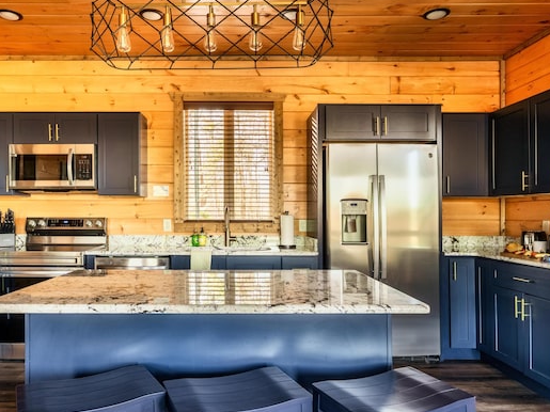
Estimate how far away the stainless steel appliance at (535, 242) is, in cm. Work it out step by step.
Edge pixels: (521, 241), (547, 241)
Real size ~ 20.5 cm
Apparent size = 547 - 521 = 26 px
Focal length ~ 430 px
Distance from the camera = focal length * real size / apparent size = 430 * 20.5 / 26 = 339.0 cm
